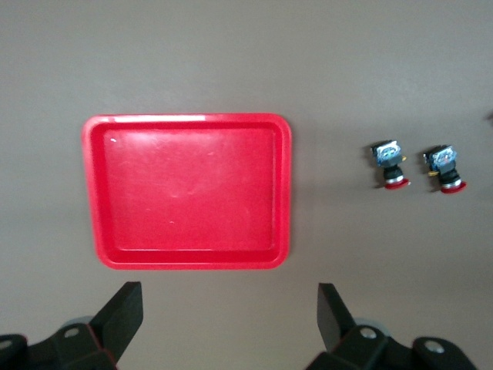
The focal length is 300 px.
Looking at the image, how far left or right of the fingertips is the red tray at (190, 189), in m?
left by 0.091m

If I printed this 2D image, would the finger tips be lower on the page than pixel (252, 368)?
no

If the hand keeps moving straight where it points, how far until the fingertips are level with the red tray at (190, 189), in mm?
about 355mm

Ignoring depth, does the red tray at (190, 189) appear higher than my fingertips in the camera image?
yes

